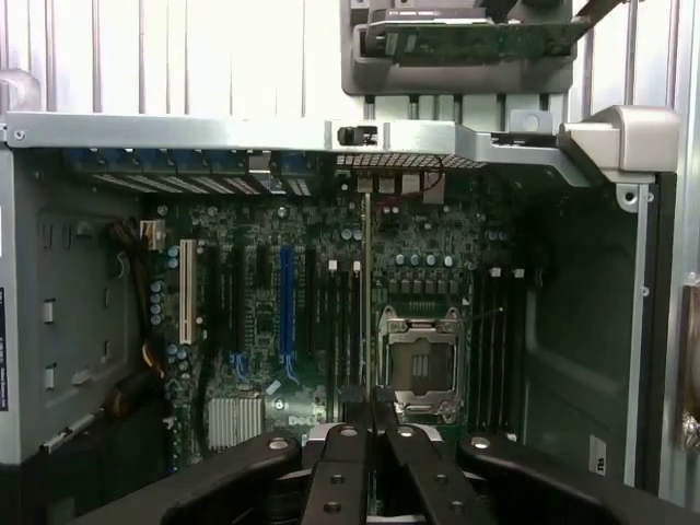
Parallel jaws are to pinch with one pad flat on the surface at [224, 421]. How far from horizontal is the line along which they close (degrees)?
88 degrees
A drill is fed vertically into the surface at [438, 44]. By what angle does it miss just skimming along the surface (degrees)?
0 degrees
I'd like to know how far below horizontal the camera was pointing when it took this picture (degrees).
87 degrees
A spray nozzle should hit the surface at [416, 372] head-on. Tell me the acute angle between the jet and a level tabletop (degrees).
88 degrees
